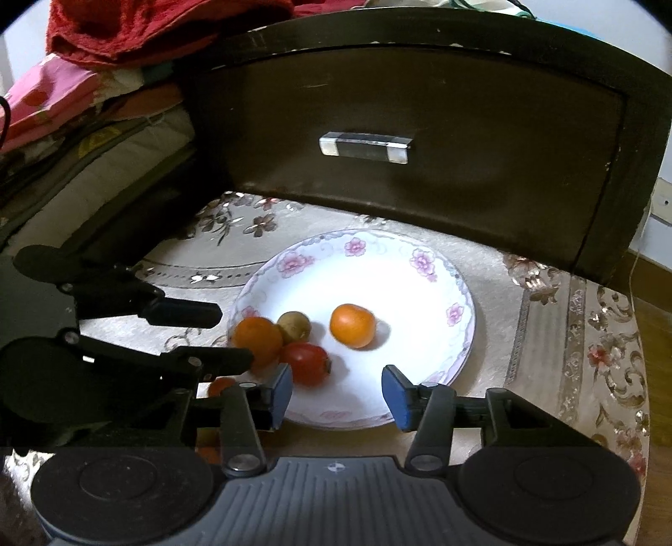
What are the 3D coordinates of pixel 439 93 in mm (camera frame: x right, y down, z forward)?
(83, -166, 205)

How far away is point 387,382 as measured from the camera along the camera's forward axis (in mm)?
130

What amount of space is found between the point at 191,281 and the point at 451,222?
0.28 m

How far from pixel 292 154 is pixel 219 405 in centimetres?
31.3

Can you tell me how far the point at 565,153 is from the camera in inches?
7.06

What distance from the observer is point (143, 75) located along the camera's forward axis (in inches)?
10.33

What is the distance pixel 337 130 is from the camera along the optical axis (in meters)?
0.28

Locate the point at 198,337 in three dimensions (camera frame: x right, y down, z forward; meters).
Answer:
(-0.126, 0.038, 0.260)

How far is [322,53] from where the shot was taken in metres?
0.22

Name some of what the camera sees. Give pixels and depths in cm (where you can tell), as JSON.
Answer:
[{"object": "small brownish fruit", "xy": [293, 325], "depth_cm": 22.1}, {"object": "floral tablecloth", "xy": [566, 336], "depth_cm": 20.5}, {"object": "red tomato", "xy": [306, 363], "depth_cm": 19.7}, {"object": "clear handle", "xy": [364, 147]}]

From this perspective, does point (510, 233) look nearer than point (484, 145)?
No

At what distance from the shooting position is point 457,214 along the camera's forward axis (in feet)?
0.92

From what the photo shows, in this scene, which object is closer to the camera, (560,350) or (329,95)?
(560,350)

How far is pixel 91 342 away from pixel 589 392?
305mm

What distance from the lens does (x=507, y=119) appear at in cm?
19.0

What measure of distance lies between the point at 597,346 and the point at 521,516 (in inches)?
9.64

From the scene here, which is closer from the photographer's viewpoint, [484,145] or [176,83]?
[484,145]

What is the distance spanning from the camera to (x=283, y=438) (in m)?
0.19
